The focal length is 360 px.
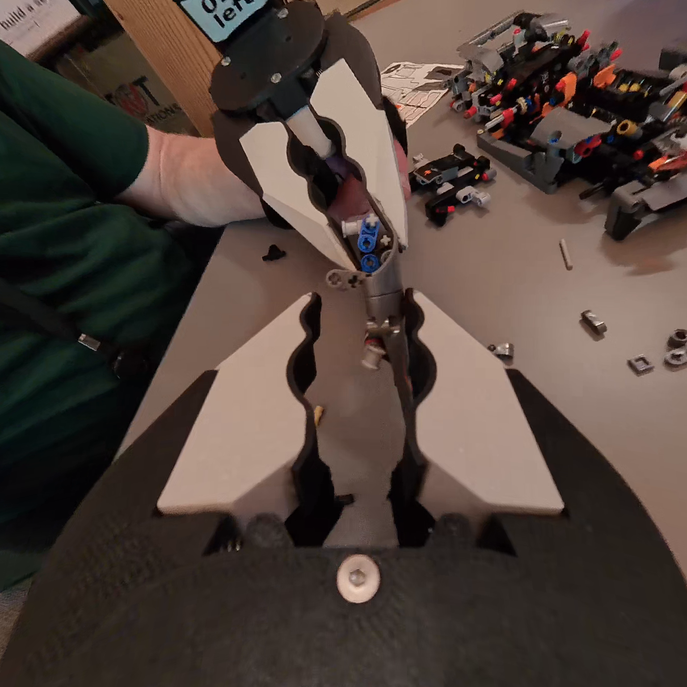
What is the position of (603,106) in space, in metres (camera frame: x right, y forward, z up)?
(0.184, 0.237, 0.168)

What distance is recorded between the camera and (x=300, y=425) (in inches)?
3.09

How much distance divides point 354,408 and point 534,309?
0.417 ft

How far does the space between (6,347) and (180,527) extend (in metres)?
0.307

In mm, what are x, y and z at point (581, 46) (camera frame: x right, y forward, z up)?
(191, 267, 238)

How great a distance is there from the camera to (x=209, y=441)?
0.076 metres

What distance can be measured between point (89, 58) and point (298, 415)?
3.210m

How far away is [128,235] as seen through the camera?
14.14 inches

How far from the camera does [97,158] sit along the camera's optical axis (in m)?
0.366

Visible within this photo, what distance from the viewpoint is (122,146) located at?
37.5 centimetres

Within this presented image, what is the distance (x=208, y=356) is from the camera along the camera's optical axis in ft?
1.031

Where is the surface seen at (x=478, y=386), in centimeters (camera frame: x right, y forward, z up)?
(3.3, 8.6, -1.0)

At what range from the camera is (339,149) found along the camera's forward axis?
0.695 feet

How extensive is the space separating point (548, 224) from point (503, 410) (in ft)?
0.713

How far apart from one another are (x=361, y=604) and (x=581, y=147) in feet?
0.933

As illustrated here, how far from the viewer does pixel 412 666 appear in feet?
0.141

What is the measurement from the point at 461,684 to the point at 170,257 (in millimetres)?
439

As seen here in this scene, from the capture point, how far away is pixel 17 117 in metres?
0.313
